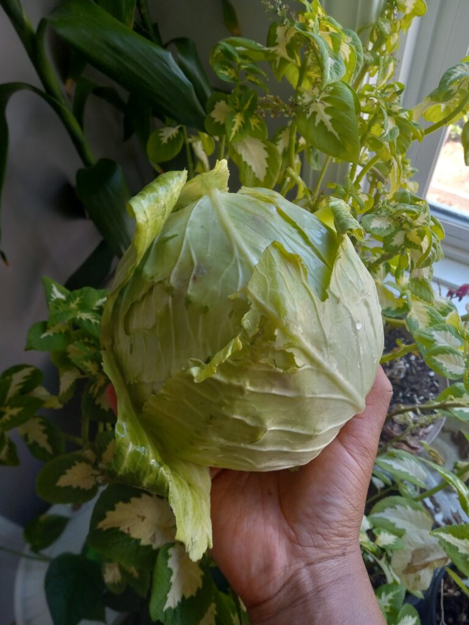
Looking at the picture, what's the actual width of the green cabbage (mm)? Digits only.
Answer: 154
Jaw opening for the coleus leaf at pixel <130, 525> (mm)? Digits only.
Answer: 58
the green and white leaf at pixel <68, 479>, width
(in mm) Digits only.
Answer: 36
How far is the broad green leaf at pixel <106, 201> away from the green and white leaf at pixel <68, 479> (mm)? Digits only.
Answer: 246
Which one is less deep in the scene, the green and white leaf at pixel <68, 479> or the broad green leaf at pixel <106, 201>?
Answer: green and white leaf
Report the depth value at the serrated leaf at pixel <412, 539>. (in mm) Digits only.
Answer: 461
